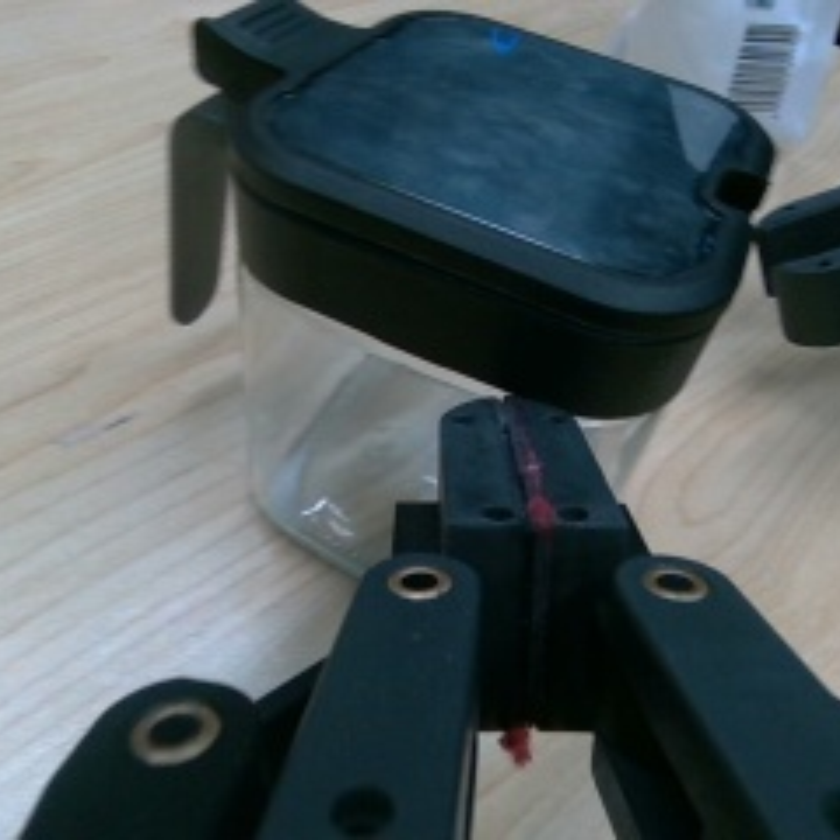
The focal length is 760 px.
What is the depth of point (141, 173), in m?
0.249
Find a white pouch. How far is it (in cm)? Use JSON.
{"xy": [750, 47], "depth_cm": 29.4}
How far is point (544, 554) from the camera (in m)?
0.078
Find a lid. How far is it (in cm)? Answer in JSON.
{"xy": [537, 180], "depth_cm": 11.4}
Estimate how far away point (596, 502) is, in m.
0.081
